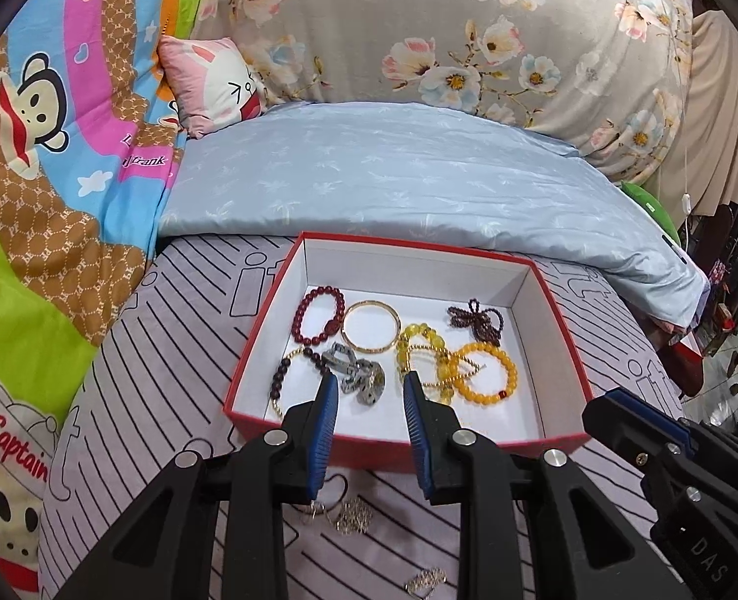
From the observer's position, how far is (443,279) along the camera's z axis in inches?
11.52

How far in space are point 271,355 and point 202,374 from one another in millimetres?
70

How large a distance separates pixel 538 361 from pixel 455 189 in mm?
315

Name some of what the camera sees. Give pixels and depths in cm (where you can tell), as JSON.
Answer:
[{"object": "plain gold bangle", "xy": [372, 325]}, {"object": "steel-link wristwatch", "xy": [365, 380], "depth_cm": 23.2}, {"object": "bunched maroon bead strand", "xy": [476, 318]}, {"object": "dark red bead bracelet", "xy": [323, 313]}, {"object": "striped grey bedsheet", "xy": [182, 296], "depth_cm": 28.6}, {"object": "orange bead bracelet", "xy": [486, 370]}]

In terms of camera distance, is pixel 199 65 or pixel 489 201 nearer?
pixel 489 201

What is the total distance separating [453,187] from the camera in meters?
0.458

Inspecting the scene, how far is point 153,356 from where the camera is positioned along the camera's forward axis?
0.226 metres

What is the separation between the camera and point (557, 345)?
0.212 meters

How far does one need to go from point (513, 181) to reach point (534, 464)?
60.3 cm

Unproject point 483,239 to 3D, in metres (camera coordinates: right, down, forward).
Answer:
(0.148, -0.078, 0.369)

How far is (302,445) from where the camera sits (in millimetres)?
76

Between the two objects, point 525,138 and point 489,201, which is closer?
point 489,201

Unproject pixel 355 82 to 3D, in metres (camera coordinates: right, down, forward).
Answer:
(-0.048, -0.755, 0.861)

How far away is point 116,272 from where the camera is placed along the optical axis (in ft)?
0.954

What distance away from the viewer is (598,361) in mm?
256

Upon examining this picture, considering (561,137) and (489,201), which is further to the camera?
(561,137)

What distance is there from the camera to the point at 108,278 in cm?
29.2

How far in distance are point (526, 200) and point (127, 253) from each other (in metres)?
0.626
